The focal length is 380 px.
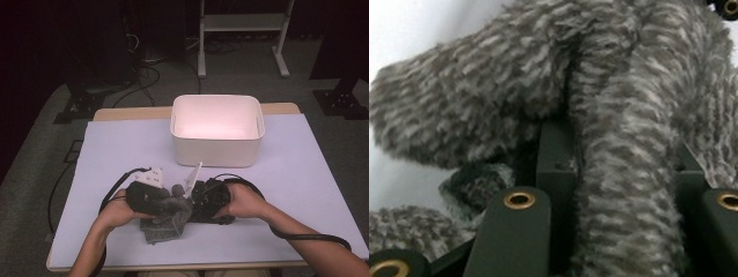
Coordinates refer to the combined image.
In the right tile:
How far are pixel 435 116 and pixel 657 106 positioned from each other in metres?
0.051

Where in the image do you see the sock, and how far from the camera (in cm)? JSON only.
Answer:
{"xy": [636, 80], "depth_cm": 7.6}

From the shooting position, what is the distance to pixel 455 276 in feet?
0.231

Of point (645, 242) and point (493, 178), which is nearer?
point (645, 242)

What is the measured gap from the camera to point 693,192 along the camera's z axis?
0.077m

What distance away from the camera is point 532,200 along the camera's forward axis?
7.3 centimetres

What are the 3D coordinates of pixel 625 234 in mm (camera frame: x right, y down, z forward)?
(13, 17, 68)

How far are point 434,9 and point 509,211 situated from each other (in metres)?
0.173

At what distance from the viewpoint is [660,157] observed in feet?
0.243

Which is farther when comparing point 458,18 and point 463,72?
point 458,18

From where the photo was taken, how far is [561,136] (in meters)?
0.089

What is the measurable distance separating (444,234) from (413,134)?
0.034 metres

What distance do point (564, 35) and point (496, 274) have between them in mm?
51

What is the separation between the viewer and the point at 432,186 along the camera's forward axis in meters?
0.168

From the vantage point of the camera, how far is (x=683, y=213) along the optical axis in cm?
7.6

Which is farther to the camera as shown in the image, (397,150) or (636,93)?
(397,150)

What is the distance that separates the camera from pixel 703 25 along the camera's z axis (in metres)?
0.081

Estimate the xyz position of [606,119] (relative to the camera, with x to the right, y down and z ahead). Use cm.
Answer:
(1.1, -0.4, 7.6)
